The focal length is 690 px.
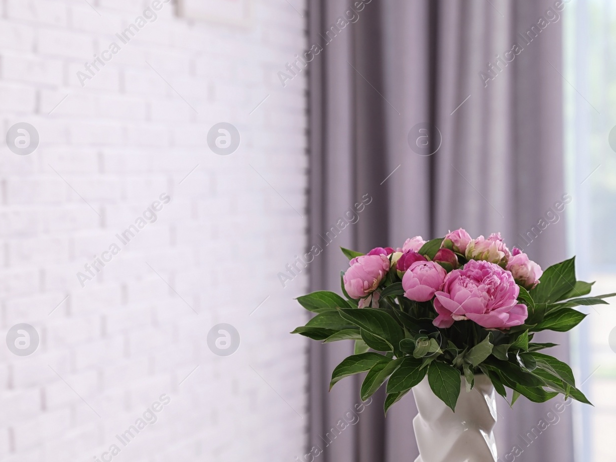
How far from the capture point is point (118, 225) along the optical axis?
5.78ft

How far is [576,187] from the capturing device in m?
2.06

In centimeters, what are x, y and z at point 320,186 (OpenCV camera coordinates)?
(4, -16, 243)

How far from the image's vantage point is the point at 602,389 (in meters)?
2.04

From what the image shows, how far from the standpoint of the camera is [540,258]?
208cm

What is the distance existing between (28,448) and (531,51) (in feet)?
5.77

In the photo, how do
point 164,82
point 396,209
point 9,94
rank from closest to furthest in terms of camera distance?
point 9,94 → point 164,82 → point 396,209

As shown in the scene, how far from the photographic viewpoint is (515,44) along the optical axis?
211cm

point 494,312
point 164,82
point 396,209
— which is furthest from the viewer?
point 396,209

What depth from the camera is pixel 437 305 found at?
0.89 metres

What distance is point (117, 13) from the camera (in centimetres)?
174

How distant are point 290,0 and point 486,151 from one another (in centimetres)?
84

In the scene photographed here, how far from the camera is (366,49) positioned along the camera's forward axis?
2320 mm

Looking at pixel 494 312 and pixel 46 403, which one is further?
pixel 46 403

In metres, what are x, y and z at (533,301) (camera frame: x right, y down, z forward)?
(0.31, 0.10, 0.94)

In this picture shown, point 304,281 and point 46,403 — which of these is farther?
point 304,281

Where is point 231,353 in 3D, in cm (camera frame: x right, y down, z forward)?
(-24, 38, 212)

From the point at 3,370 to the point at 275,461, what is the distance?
110 centimetres

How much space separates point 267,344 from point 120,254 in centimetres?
68

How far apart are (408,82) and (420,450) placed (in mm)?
1478

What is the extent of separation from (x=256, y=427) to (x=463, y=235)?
1427 millimetres

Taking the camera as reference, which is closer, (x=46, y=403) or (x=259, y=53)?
(x=46, y=403)

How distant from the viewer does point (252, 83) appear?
2191mm
